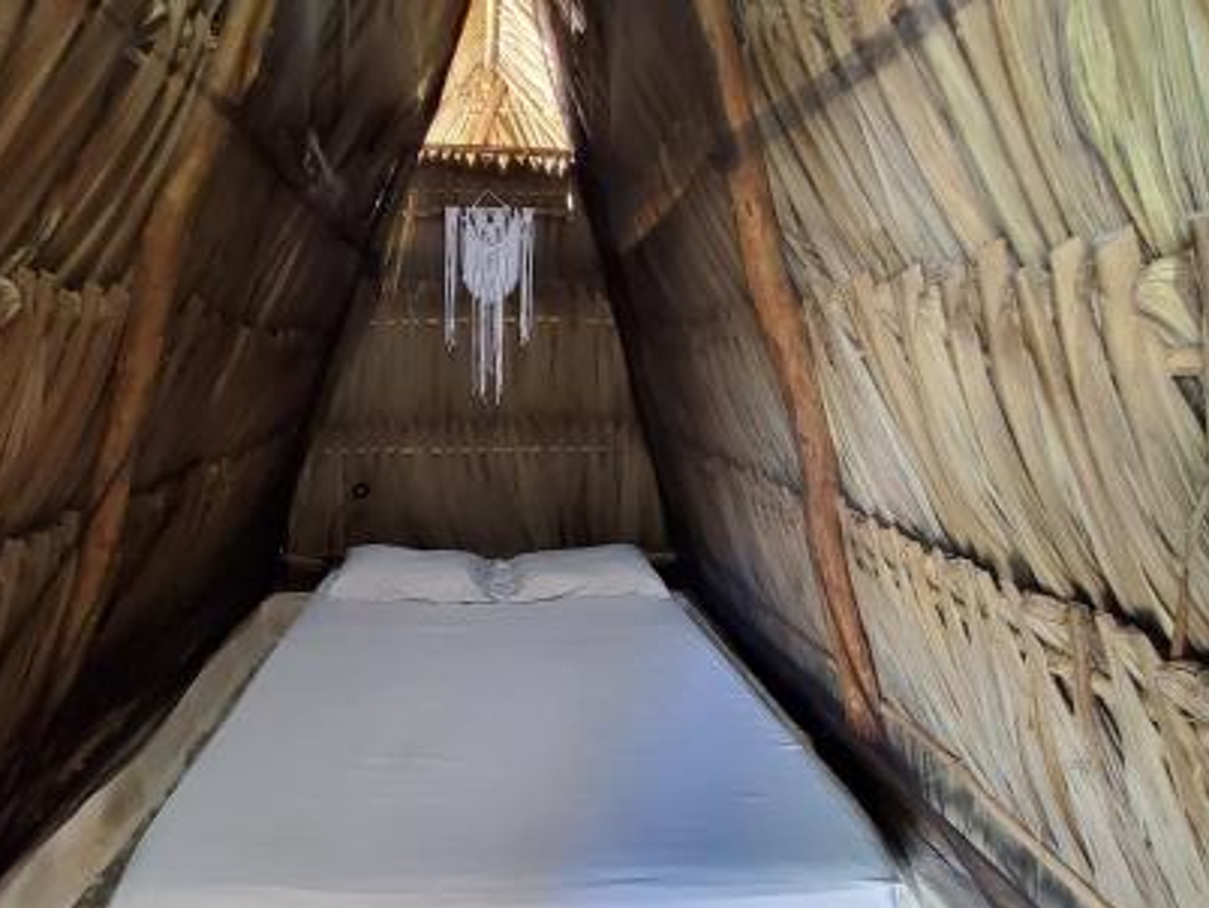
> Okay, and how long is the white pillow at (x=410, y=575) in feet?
1.7
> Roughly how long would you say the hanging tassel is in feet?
2.2
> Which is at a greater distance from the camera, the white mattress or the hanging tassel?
hanging tassel
